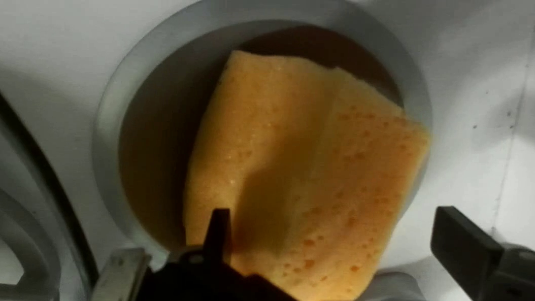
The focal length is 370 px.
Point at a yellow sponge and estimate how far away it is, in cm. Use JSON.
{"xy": [293, 177], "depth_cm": 14.3}
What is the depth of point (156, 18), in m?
0.15
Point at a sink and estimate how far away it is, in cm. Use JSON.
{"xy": [107, 137], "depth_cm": 17.1}
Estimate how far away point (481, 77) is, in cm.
16.8
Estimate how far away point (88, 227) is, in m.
0.20
